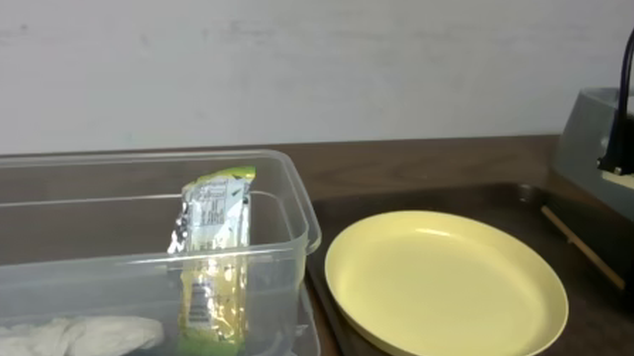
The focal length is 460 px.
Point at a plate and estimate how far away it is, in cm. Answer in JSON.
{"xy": [450, 295], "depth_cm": 36.4}
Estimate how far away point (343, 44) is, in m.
0.56
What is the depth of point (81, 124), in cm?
55.1
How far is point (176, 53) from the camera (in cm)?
53.1
